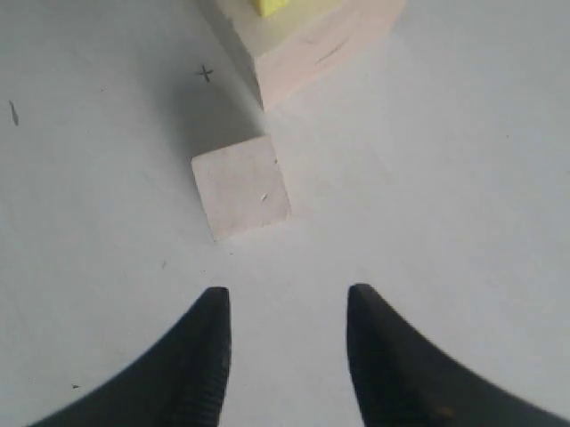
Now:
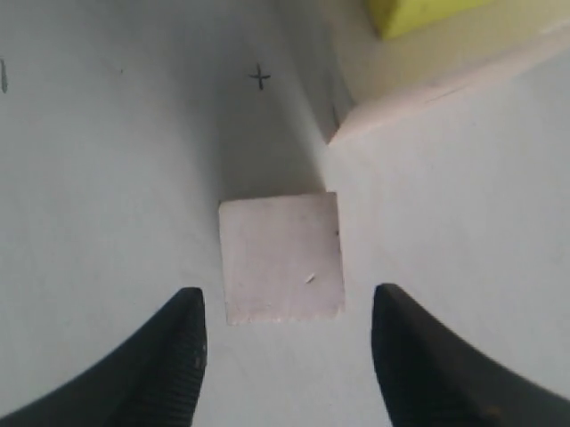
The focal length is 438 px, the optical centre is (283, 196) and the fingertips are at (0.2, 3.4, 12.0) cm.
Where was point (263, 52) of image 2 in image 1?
[203, 54]
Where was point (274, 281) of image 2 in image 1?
[239, 204]
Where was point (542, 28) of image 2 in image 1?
out of view
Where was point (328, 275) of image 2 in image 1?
[275, 192]
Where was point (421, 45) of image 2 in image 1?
[287, 13]
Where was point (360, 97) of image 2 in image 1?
[256, 53]
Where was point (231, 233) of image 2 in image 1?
[202, 177]
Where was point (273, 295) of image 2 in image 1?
[241, 214]
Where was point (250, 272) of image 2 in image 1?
[221, 202]
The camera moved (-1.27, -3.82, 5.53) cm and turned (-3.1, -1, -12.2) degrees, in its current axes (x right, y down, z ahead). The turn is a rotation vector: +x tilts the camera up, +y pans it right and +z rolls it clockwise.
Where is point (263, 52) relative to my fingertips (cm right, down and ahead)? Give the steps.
Match in image 1: (203, 54)
Lens distortion: small
With the camera's turn undone = (203, 54) rotated by (3.1, 1, 12.2) degrees = (244, 15)
Shift in y = 15 − 52 = -37 px
Pixels from centre = 15 − 196 = -181 px
Depth = (focal length × move down − pixels from centre × move ahead) ÷ shift = (438 × (-3.82) − (-181) × 5.53) ÷ (-37) = (-1673.16 − (-1000.93)) ÷ (-37) = -672.23 ÷ (-37) = 18.2 cm
Right of the camera = (x − centre x) × depth ÷ focal length = (263 − 283) × 18.2 ÷ 438 = -0.8 cm
Down from the camera = (y − centre y) × depth ÷ focal length = (52 − 196) × 18.2 ÷ 438 = -6.0 cm
From the fingertips = (right, down, depth) − fingertips = (-0.8, -6.0, 18.2) − (0.2, 3.4, 12.0) = (-1.0, -9.4, 6.2) cm
Between the fingers? no
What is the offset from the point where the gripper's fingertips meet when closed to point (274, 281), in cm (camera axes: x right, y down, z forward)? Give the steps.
Match in image 1: (239, 204)
Lens distortion: small
With the camera's turn undone = (239, 204) rotated by (3.1, 1, 12.2) degrees = (248, 172)
Shift in y = 172 − 281 = -109 px
Pixels from centre = 172 − 196 = -24 px
Depth = (focal length × move down − pixels from centre × move ahead) ÷ shift = (438 × (-3.82) − (-24) × 5.53) ÷ (-109) = (-1673.16 − (-132.72)) ÷ (-109) = -1540.44 ÷ (-109) = 14.1 cm
Right of the camera = (x − centre x) × depth ÷ focal length = (274 − 283) × 14.1 ÷ 438 = -0.3 cm
Down from the camera = (y − centre y) × depth ÷ focal length = (281 − 196) × 14.1 ÷ 438 = 2.7 cm
From the fingertips = (right, down, depth) − fingertips = (-0.3, 2.7, 14.1) − (0.2, 3.4, 12.0) = (-0.5, -0.7, 2.1) cm
Between the fingers? no
